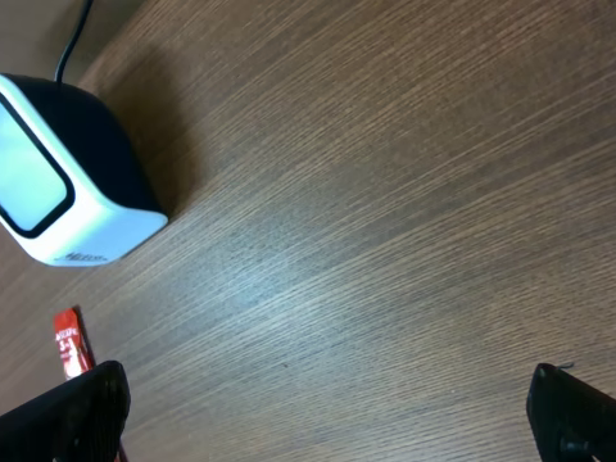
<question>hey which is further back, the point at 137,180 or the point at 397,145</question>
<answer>The point at 137,180.</answer>
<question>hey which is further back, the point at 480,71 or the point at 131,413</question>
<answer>The point at 131,413.</answer>
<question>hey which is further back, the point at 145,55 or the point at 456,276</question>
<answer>The point at 145,55.</answer>
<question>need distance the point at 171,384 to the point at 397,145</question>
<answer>251mm.</answer>
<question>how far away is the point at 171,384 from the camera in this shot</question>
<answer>332mm.</answer>
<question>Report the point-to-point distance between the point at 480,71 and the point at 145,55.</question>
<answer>235mm.</answer>
